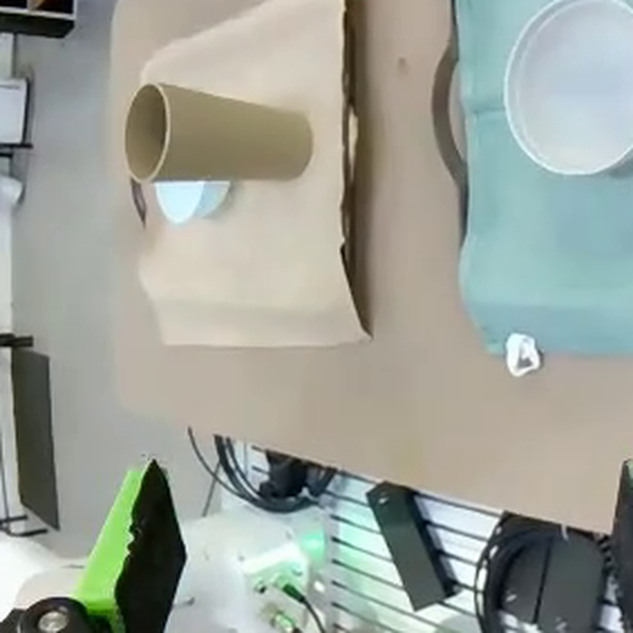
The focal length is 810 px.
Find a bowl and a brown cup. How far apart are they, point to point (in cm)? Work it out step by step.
Bowl: pixel (589, 79), depth ≈ 51.1 cm
Brown cup: pixel (182, 133), depth ≈ 64.4 cm
Difference across the image ≈ 30.0 cm
Depth difference = 64.4 - 51.1 = 13.3 cm
Straight-line distance = √(difference across the image² + depth difference²) = √(30.0² + 13.3²) = 32.8 cm
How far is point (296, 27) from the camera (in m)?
0.750
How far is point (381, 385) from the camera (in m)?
0.696
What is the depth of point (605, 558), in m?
0.676
